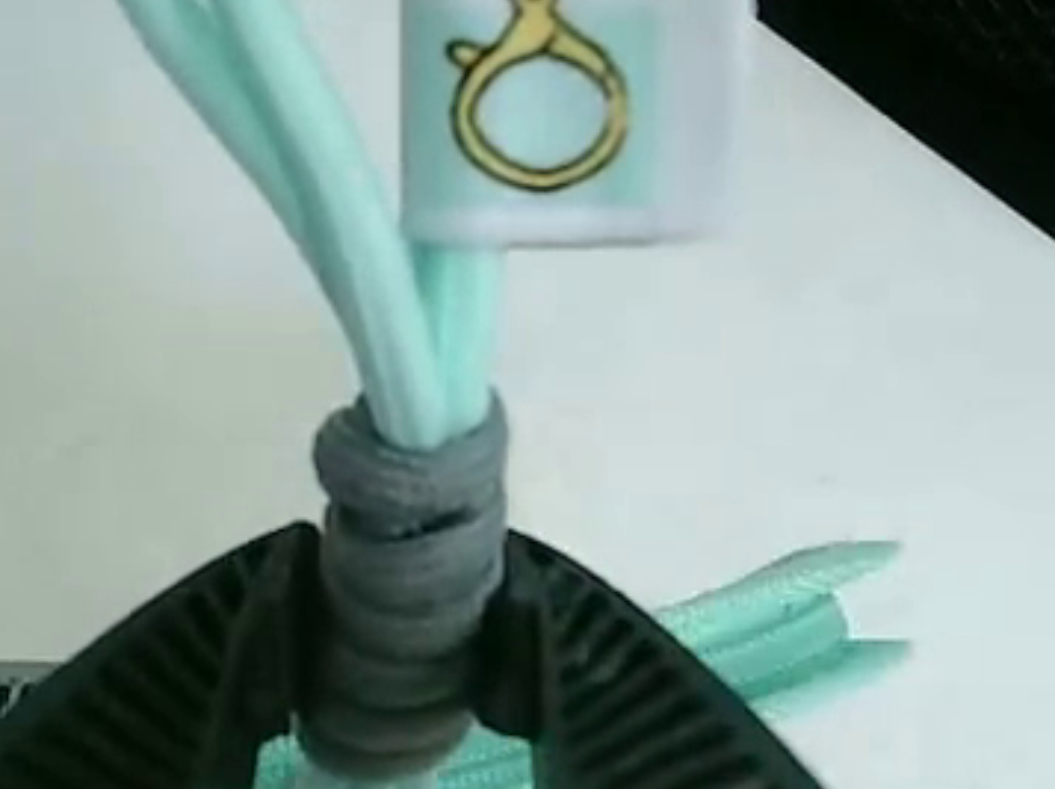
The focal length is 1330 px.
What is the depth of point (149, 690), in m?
0.11
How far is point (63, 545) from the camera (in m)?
0.36
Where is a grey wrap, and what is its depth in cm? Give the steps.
Pixel: (418, 515)
Edge pixels: (325, 584), (493, 593)
Apparent size = √((493 − 325)² + (593 − 584)²) = 168 px
Actual size ≈ 1.6 cm
Depth = focal length × actual size / apparent size = 1330 × 1.6 / 168 = 12.7 cm
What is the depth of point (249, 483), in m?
0.38
